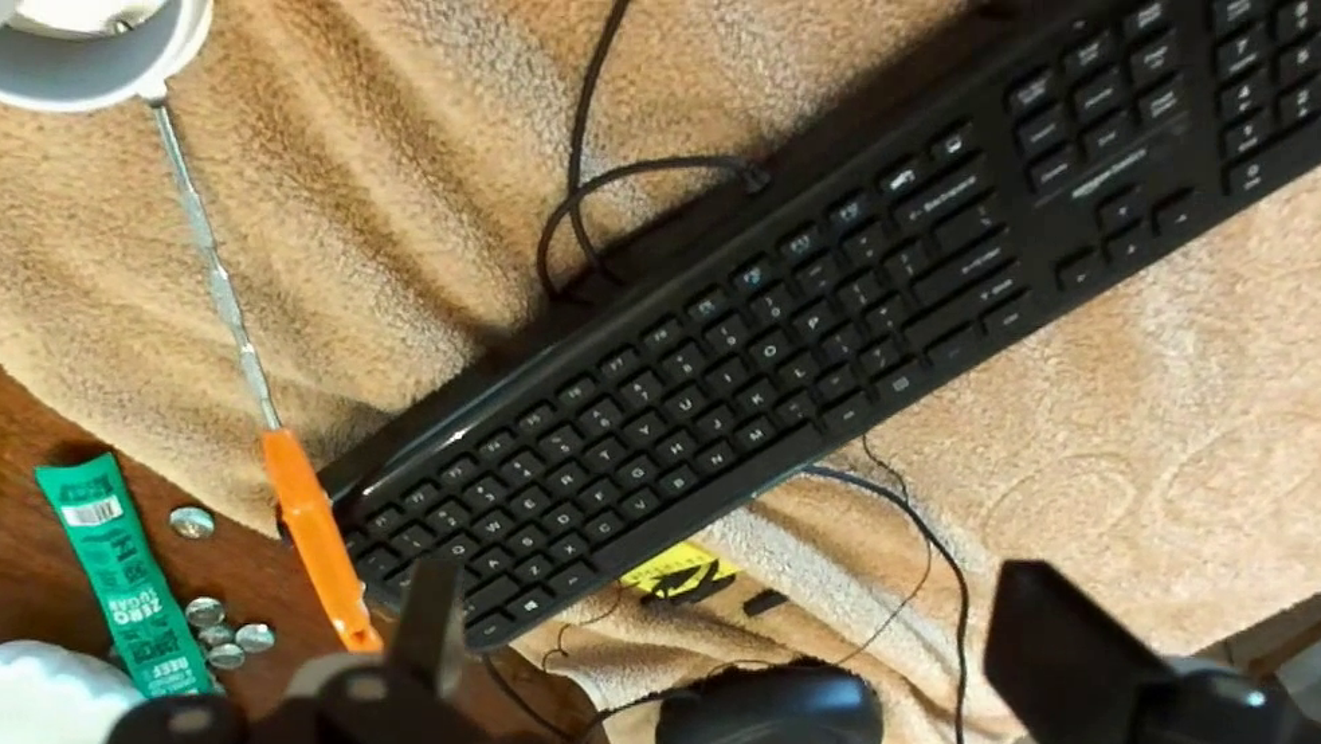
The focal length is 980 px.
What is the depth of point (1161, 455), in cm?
49.6
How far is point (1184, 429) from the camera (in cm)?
48.5
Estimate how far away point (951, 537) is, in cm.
51.9
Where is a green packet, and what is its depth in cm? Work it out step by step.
Pixel: (134, 590)
Endpoints: (96, 597), (160, 567)
Apparent size = sqrt((160 - 96)^2 + (597 - 567)^2) = 71 px
Real size: about 3.1 cm
Depth = focal length * real size / apparent size = 980 * 3.1 / 71 = 42.8 cm
